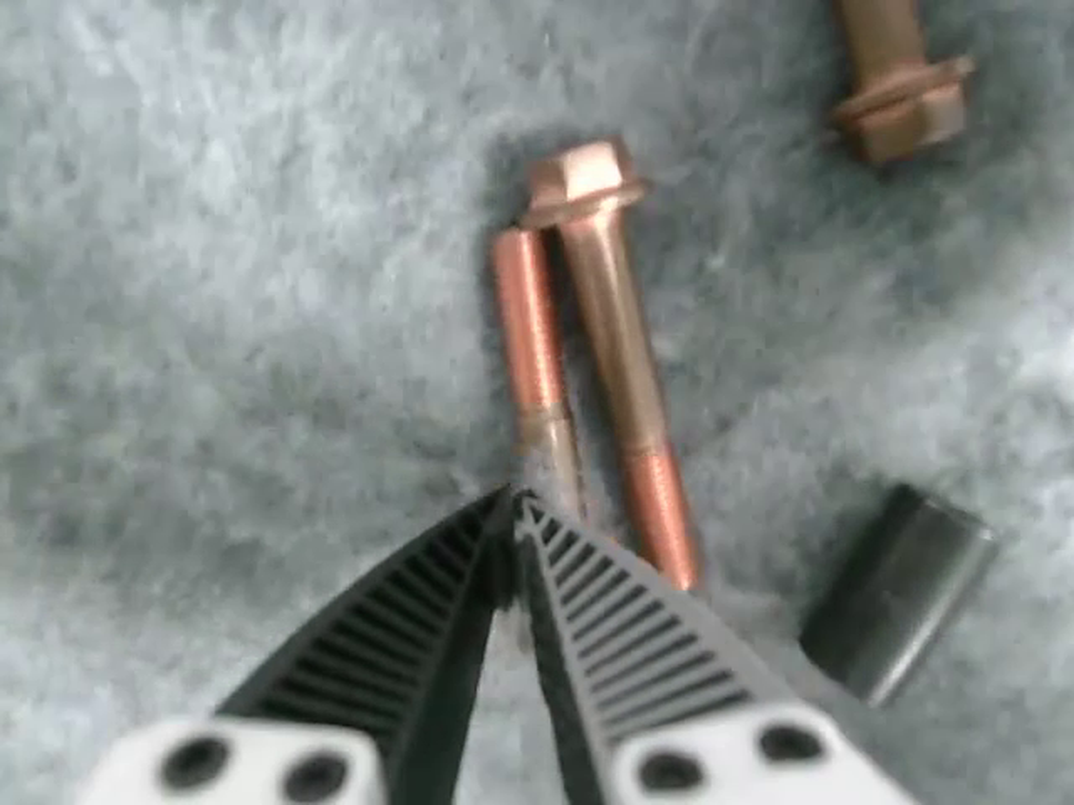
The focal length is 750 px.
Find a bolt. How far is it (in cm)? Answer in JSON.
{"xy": [527, 326], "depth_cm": 11.9}
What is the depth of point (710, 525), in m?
0.130
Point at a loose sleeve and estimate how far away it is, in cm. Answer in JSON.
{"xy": [900, 586], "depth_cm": 12.4}
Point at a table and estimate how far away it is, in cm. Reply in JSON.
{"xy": [200, 336], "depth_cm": 12.2}
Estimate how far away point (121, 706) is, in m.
0.134
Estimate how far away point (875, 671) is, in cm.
12.4
